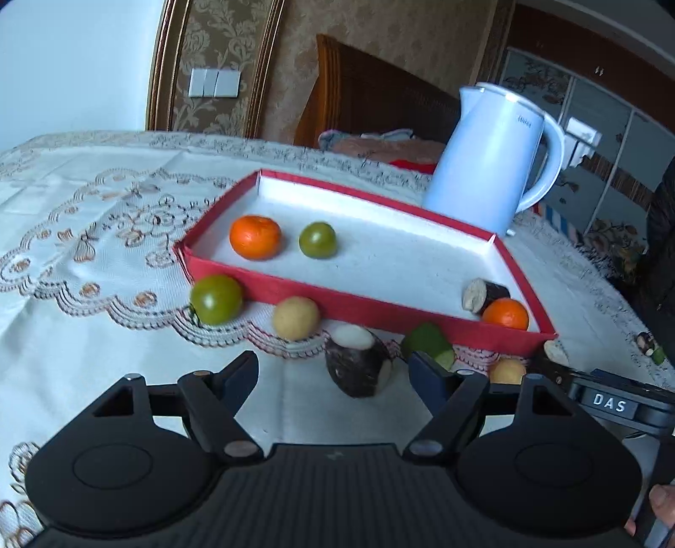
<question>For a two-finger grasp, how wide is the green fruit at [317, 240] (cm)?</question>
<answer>3.3 centimeters</answer>
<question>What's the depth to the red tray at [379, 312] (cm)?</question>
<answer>21.5 centimeters</answer>
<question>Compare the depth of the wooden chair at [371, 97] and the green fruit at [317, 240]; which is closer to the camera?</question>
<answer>the green fruit</answer>
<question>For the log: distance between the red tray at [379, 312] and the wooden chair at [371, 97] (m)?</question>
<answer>1.348 meters</answer>
